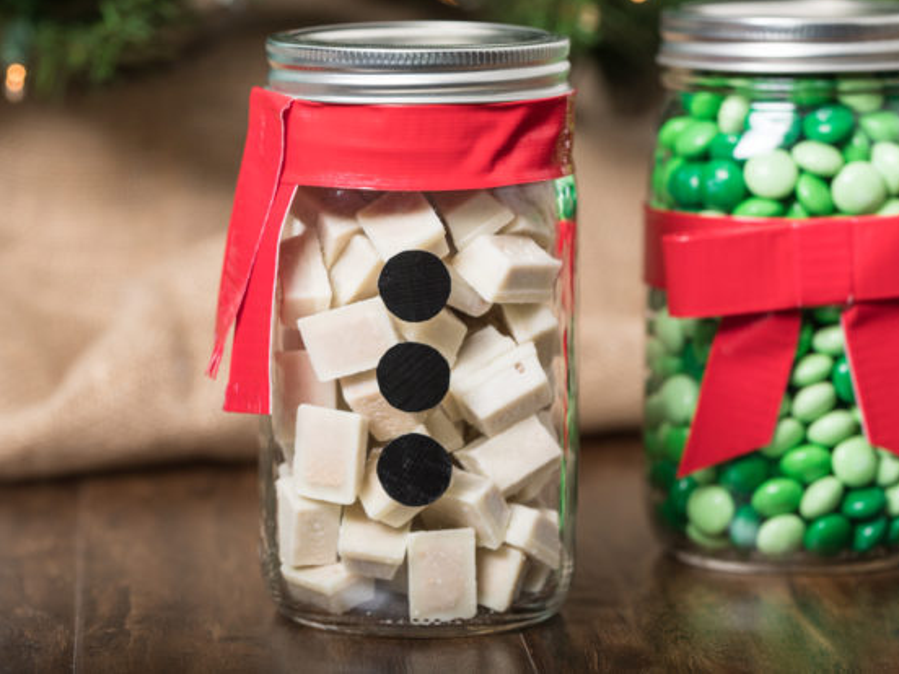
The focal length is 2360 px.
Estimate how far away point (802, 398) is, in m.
0.741
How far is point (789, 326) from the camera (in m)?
0.740
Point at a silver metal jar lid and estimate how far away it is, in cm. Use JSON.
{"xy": [417, 64], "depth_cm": 66.8}
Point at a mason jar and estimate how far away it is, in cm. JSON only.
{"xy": [407, 326], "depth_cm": 67.8}
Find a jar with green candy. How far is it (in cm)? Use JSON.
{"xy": [795, 165], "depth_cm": 73.2}
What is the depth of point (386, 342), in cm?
67.8
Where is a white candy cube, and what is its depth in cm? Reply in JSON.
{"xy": [508, 269], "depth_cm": 67.6}
